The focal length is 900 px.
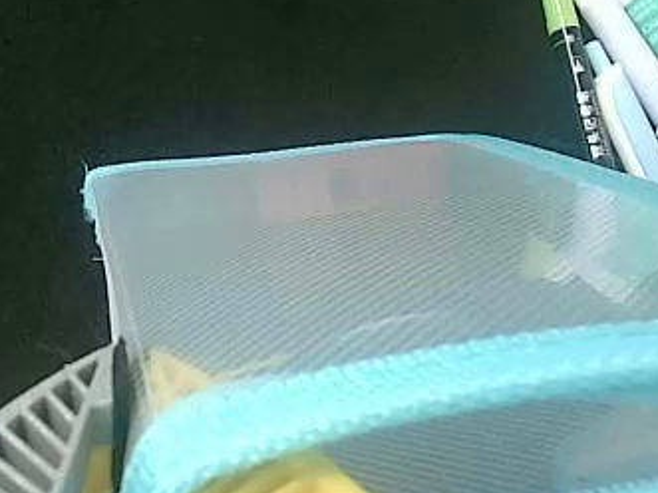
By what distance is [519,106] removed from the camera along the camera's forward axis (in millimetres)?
322

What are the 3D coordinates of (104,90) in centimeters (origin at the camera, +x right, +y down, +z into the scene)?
(-7.7, -5.4, 30.5)

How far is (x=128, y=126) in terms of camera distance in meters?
0.30

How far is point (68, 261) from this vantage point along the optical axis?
29.0 cm

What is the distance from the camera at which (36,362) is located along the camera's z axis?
0.914 ft

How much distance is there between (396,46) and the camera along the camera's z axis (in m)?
0.32

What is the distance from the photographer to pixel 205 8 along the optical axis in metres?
0.32

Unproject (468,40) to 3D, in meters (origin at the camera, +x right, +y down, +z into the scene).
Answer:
(0.048, -0.072, 0.326)

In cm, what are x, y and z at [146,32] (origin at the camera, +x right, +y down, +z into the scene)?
(-6.4, -7.5, 31.2)

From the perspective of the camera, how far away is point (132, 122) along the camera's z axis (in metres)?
0.30

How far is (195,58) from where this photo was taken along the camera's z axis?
1.025 ft

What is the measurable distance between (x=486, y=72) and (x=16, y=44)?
163 mm

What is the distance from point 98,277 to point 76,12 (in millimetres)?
95

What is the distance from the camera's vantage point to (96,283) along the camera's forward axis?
0.948ft
